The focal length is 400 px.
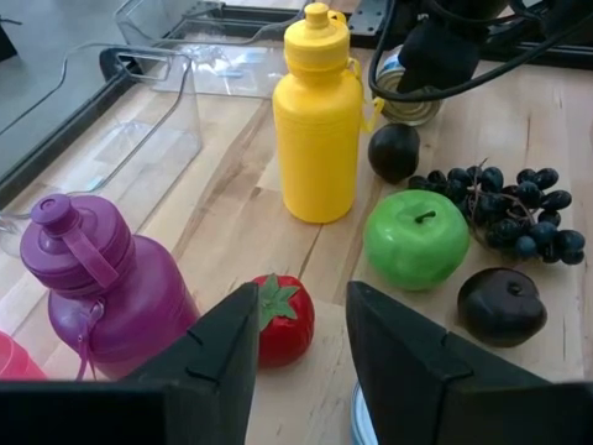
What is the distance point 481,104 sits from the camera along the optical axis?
1.702ft

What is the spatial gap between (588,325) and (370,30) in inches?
19.24

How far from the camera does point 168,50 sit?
647 millimetres

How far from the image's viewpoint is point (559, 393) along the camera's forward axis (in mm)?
41

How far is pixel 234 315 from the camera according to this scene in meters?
0.08

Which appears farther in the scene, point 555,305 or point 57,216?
point 555,305

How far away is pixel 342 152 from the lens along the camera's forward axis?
0.34 metres

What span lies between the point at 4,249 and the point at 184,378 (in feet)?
1.50

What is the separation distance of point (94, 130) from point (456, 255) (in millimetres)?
480

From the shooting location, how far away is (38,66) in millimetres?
2543

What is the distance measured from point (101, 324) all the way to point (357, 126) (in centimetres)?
24.2

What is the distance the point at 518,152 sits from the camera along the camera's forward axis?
458mm

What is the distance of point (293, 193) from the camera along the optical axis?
0.39 metres

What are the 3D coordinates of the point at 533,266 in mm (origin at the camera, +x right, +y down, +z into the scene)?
(205, 38, 361)

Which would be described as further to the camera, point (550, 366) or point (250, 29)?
point (250, 29)

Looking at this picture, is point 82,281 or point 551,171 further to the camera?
point 551,171

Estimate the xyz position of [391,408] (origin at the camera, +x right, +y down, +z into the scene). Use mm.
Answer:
(19, 37, 80)

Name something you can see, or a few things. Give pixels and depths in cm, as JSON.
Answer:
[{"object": "tomato", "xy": [281, 320], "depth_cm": 27.3}]
